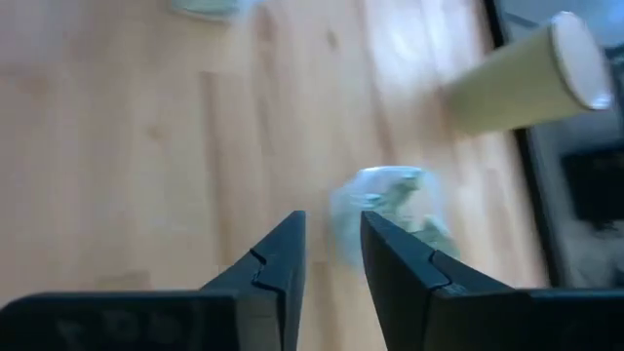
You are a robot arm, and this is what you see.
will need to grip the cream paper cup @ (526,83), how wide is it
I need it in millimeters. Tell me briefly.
Edge to edge, the cream paper cup @ (526,83) spans 83 mm.
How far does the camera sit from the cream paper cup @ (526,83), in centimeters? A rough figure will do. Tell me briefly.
From where the picture was taken, the cream paper cup @ (526,83) is about 29 cm away.
